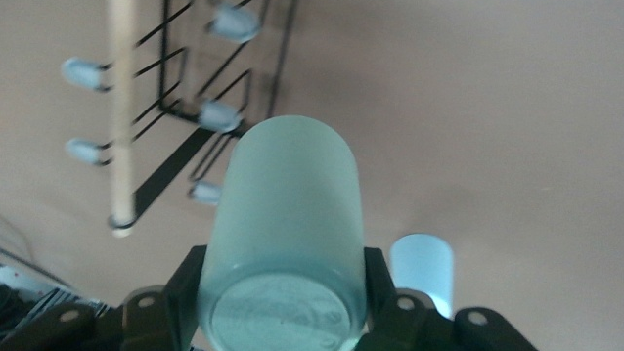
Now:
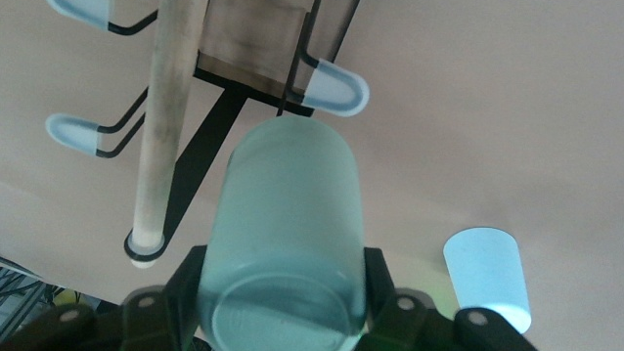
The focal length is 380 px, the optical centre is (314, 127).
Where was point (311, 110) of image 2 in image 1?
hidden
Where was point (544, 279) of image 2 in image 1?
[485, 282]
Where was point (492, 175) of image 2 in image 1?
[413, 187]
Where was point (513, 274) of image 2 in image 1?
[439, 270]
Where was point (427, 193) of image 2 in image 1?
[366, 204]
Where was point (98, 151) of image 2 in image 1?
[98, 162]
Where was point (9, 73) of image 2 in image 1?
[59, 123]
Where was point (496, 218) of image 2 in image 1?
[427, 225]
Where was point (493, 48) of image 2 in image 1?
[385, 86]
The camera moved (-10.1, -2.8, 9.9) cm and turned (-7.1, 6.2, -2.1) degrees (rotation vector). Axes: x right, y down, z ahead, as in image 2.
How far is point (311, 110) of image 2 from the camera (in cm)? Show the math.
In image 1: hidden, so can't triangulate
Depth by eye ≈ 33.4 cm
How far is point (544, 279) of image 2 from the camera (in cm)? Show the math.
In image 1: (485, 282)
Lens distortion: small
Corrected for the turn = (485, 282) rotated by (7.1, -6.2, 2.1) degrees = (427, 229)
Shift in x = 427 − 544 = -117 px
Pixels from centre = 427 − 314 = 113 px
Depth = (focal length × move right − pixels from centre × move ahead) / shift = (380 × (-10.1) − 113 × 9.9) / (-117) = (-3838 − 1118.7) / (-117) = -4956.7 / (-117) = 42.4 cm
